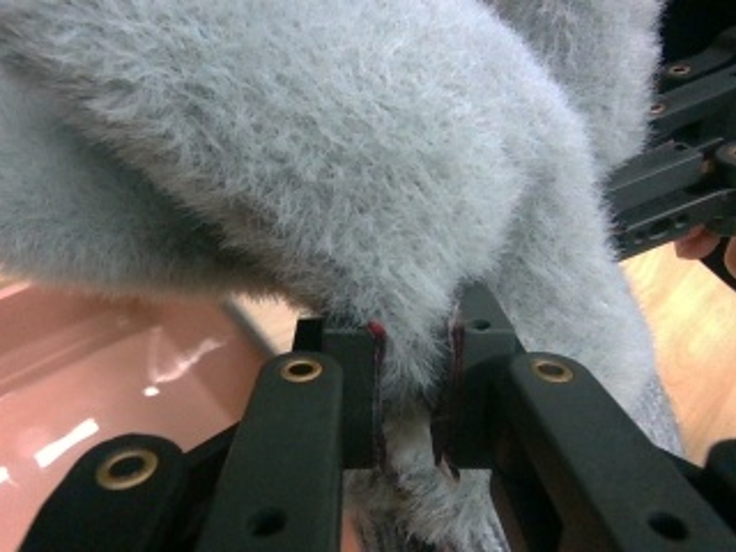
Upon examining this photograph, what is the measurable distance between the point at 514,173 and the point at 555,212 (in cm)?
1.1

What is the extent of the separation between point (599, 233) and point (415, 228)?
0.04m

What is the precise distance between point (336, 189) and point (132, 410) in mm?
250

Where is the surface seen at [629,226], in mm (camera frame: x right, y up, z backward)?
(63, 12, -122)

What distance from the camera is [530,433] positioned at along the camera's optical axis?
0.07m

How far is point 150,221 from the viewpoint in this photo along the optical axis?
8.8 centimetres

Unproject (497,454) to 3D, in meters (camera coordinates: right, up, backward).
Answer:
(0.020, -0.028, -0.079)

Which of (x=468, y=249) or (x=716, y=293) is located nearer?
(x=468, y=249)

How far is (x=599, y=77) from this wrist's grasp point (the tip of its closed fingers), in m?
0.08

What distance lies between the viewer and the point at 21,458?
243 mm

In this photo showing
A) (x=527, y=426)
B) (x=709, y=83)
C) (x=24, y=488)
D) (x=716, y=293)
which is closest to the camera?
(x=527, y=426)

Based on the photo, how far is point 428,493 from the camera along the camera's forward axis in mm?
93

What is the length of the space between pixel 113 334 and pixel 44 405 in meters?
0.05

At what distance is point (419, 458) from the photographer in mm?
91

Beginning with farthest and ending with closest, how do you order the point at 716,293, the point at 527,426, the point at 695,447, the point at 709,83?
the point at 716,293
the point at 695,447
the point at 709,83
the point at 527,426

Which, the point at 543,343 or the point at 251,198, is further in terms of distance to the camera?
the point at 543,343

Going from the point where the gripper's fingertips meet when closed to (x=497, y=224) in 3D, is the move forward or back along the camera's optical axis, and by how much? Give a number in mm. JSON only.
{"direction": "back", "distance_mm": 21}

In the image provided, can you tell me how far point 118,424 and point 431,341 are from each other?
244 millimetres

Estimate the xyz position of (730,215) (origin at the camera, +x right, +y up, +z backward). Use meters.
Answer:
(0.085, 0.014, -0.120)

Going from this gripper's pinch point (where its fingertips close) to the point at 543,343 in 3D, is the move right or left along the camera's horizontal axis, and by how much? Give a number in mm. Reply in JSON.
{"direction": "right", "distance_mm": 29}

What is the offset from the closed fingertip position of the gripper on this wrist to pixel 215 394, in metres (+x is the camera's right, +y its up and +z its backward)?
(-0.097, -0.063, -0.181)

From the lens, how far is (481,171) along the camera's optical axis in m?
0.10

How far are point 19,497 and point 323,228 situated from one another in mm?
251

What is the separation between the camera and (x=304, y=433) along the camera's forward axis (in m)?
0.06

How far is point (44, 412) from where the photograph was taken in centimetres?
25.9

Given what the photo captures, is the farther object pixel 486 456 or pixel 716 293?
pixel 716 293

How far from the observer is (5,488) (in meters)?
0.23
